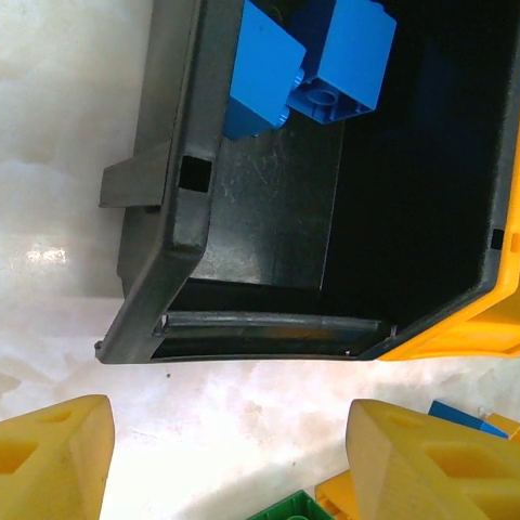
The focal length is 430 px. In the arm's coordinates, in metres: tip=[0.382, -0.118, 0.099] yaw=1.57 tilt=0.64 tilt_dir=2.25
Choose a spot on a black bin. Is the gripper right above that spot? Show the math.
Black bin: pixel (171, 217)
Spot straight below the gripper: (152, 360)
Error right in the picture ≈ -0.012 m, ignoring height (the point only appears right of the landing spot because of the viewpoint)
Error up in the picture ≈ 0.044 m
Picture right, in the arm's axes = (cos(yaw), sin(yaw)) = (cos(1.57), sin(1.57)) = (0.001, 1.000)
Picture up, in the arm's axes = (-sin(yaw), cos(yaw)) = (-1.000, 0.001)
Move = error right * picture right + error up * picture up = -0.012 * (0.001, 1.000) + 0.044 * (-1.000, 0.001) = (-0.044, -0.012) m
New position = tip + move = (0.382, -0.118) + (-0.044, -0.012) = (0.338, -0.130) m
Length of the move = sqrt((-0.044)^2 + (-0.012)^2) = 0.046 m
Lined up (within 0.02 m)? 0.046 >= 0.02, so no
